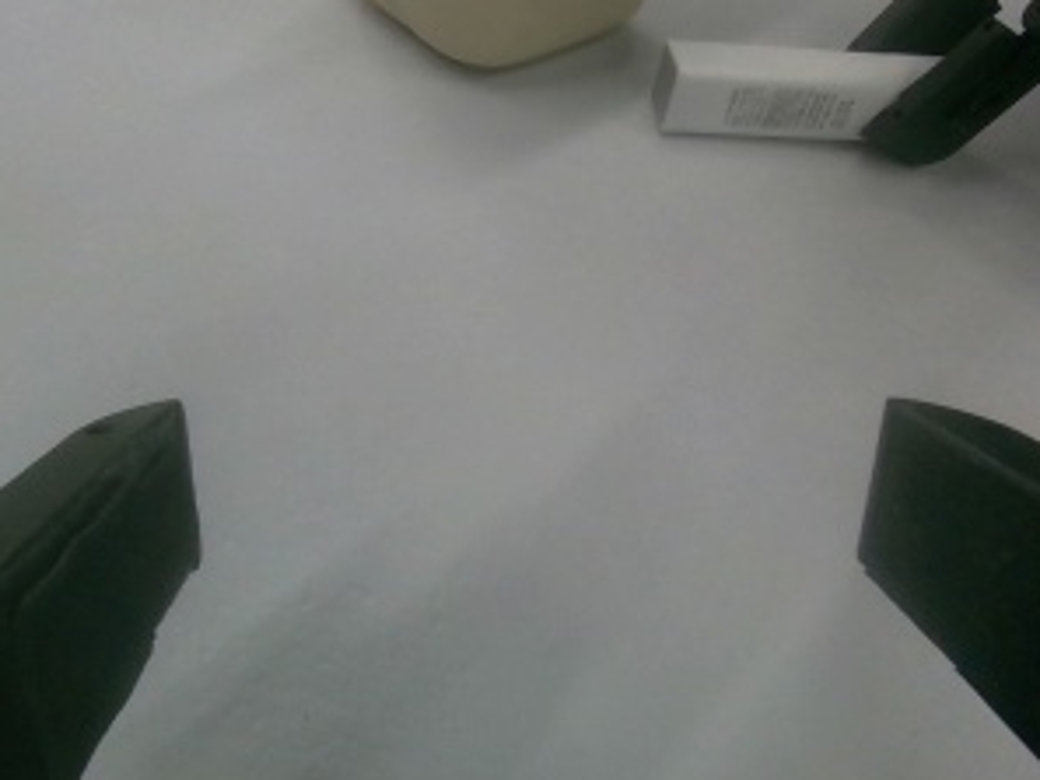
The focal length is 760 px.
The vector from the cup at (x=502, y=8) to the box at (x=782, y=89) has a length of 80 mm.
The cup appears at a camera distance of 203 mm.
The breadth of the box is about 24 mm.
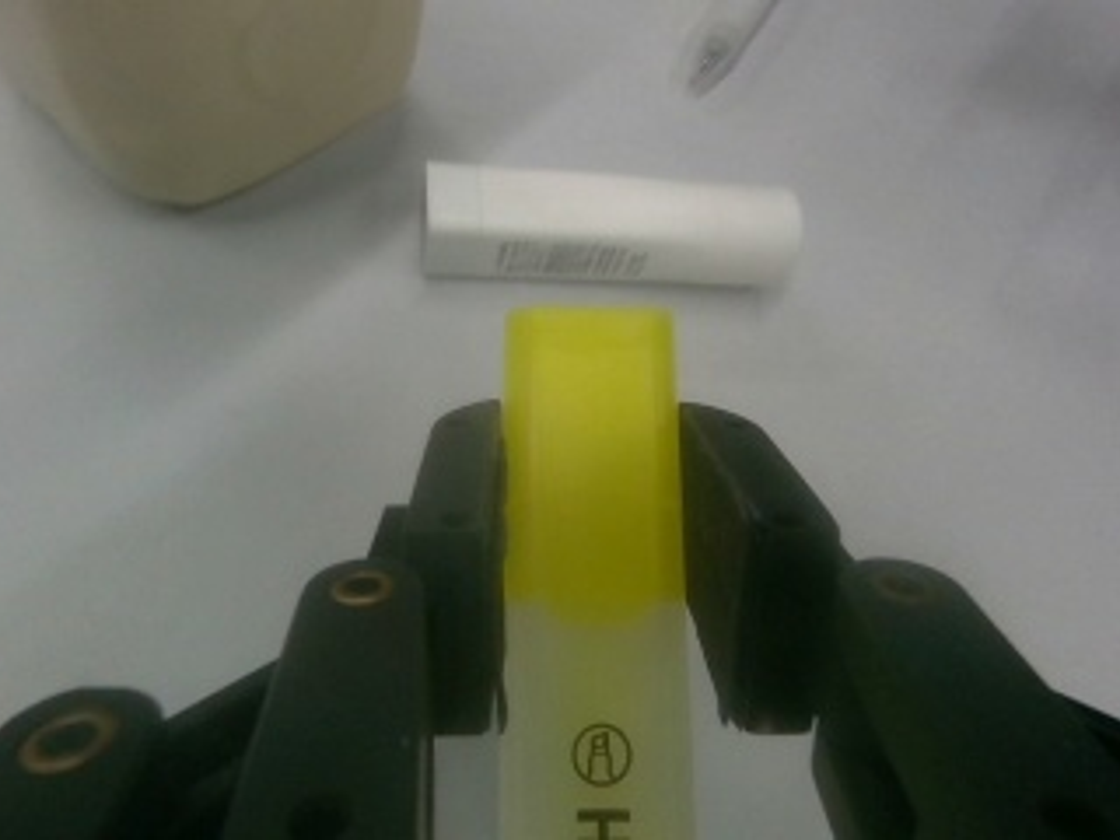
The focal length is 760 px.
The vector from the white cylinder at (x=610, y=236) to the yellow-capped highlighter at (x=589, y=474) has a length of 101 mm.
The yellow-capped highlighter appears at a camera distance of 84 mm.
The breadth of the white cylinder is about 24 mm.
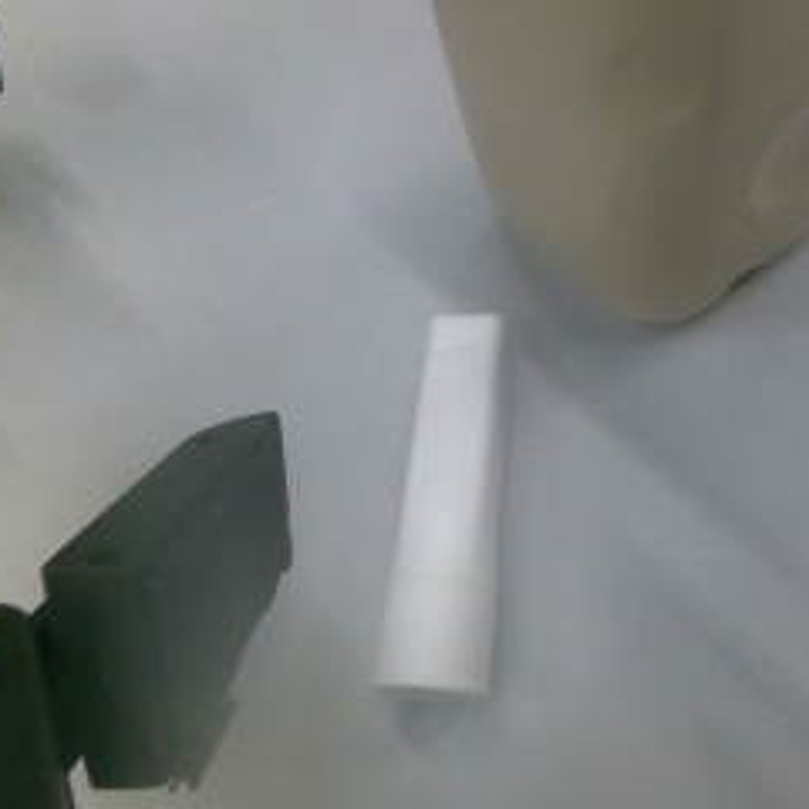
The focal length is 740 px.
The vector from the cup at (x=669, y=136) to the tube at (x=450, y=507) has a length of 85 mm.
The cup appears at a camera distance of 131 mm.
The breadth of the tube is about 21 mm.
